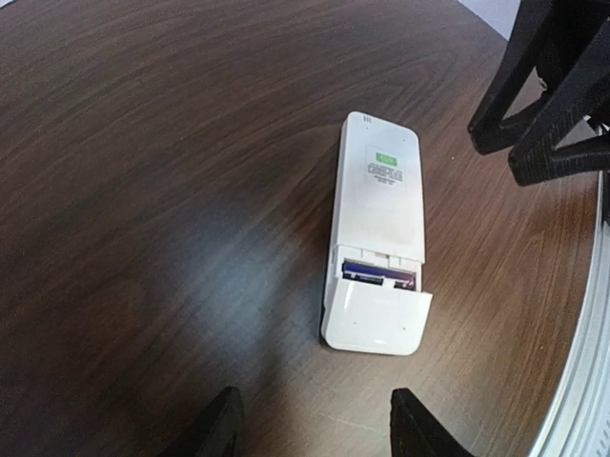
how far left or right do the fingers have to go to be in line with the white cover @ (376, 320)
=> Best guess: 3 cm right.
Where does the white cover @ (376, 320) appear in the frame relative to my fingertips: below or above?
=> The white cover @ (376, 320) appears above the fingertips in the frame.
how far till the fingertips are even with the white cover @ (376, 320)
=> 6 cm in the pointing direction.
